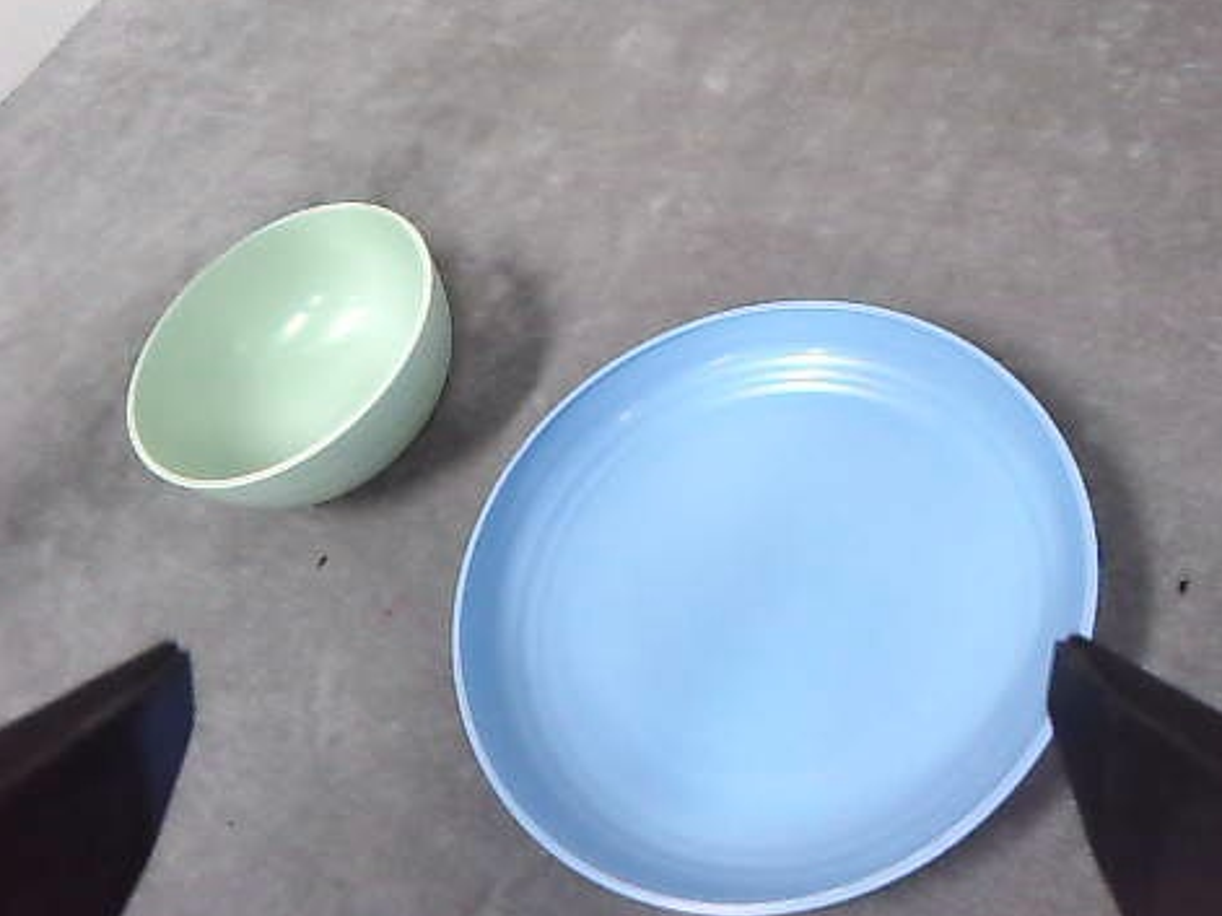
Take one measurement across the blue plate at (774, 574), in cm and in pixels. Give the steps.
True size ≈ 19.6 cm
Edges: (659, 904), (884, 313)
Size in the image = √((884 - 659)² + (904 - 313)²) = 632 px
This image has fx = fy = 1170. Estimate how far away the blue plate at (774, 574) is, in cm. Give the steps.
Distance = focal length × true size / size in the image = 1170 × 19.6 / 632 = 36.3 cm
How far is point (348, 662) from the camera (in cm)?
42.1
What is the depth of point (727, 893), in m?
0.311
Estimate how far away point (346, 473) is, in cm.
43.2
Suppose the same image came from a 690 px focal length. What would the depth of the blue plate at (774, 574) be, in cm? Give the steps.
Distance = focal length × true size / size in the image = 690 × 19.6 / 632 = 21.4 cm
